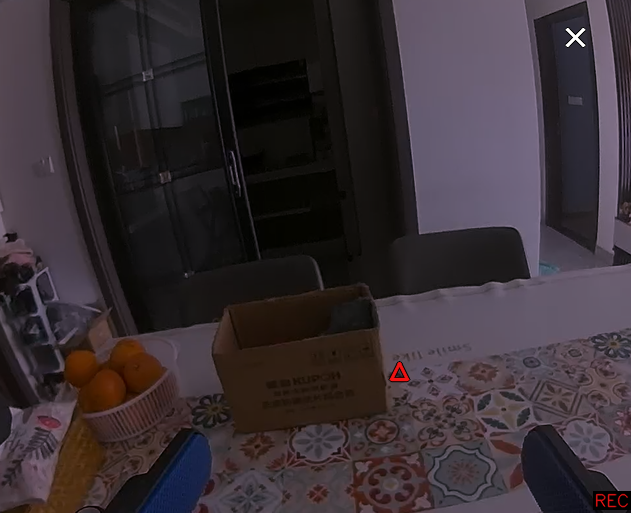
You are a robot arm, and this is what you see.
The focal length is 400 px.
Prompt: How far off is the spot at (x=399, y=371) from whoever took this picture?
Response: 25.9 inches

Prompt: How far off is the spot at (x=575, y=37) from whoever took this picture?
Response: 100.6 inches

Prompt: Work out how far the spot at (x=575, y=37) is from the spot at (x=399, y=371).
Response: 137.7 inches

